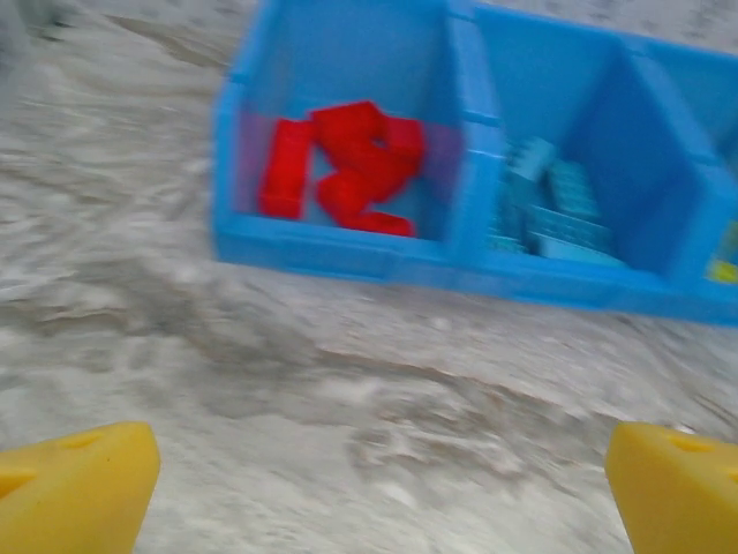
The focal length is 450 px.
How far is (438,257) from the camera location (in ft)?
0.913

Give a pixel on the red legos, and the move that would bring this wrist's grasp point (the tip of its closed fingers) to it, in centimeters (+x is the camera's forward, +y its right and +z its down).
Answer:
[346, 162], offset (27.5, -2.4, -12.9)

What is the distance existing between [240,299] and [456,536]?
192 millimetres

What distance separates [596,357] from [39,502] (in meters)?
0.333

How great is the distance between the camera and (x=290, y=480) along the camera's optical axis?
24.2 centimetres

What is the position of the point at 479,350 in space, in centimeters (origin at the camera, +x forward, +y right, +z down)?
(31.0, 7.2, 5.0)

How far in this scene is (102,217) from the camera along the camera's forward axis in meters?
0.322

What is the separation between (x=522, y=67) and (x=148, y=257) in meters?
0.352

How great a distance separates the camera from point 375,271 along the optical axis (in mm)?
291

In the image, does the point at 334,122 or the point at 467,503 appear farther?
the point at 334,122

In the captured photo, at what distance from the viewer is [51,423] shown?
0.239 m

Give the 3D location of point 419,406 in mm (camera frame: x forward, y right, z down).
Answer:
(279, 27, 80)

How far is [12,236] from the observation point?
301 millimetres

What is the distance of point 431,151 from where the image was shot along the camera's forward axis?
0.353 m

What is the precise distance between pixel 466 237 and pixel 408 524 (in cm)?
16.4

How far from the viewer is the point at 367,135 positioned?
387mm

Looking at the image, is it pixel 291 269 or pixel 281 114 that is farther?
pixel 281 114

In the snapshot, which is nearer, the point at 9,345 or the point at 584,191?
the point at 9,345
